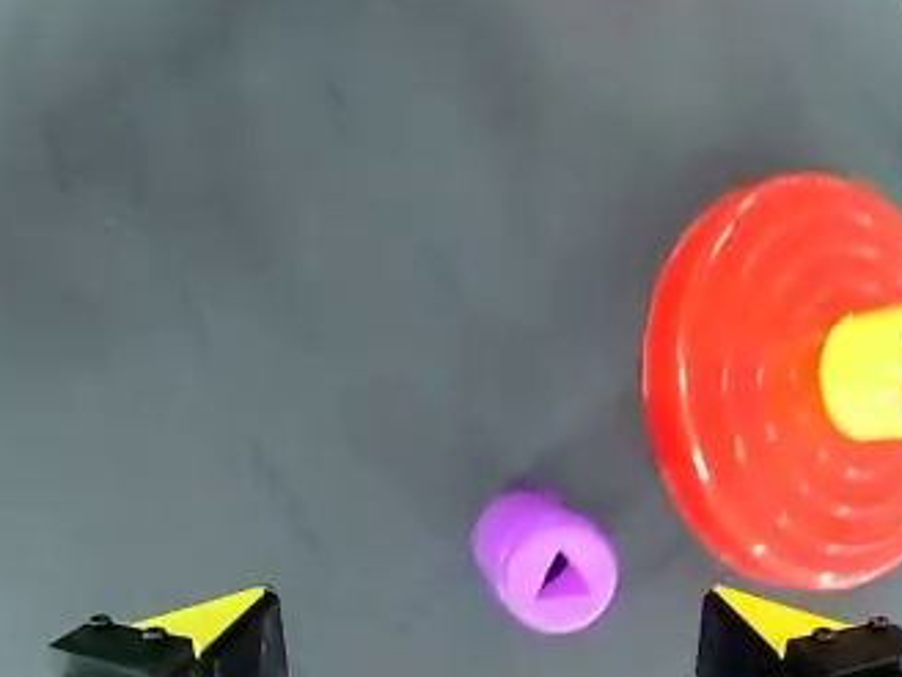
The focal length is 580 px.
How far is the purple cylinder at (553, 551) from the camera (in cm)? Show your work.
Real size ~ 3.1 cm
Edges: (501, 604), (585, 520)
Size in the image = sqrt((585 - 501)**2 + (604 - 520)**2) = 119 px
Depth = focal length * real size / size in the image = 580 * 3.1 / 119 = 15.1 cm
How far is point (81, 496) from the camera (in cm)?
16.9
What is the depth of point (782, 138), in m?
0.227
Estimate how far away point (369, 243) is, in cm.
19.4
